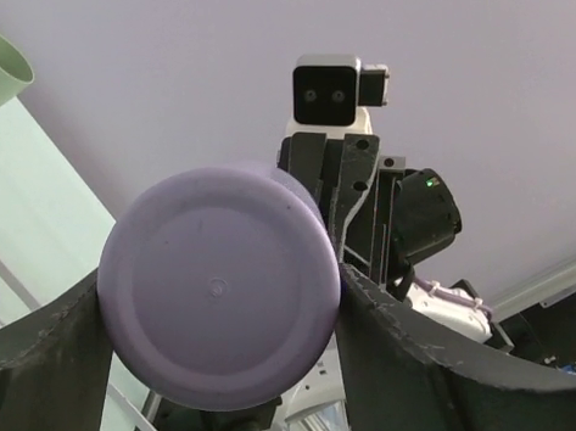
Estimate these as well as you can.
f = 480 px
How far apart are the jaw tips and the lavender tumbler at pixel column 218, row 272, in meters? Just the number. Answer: 0.035
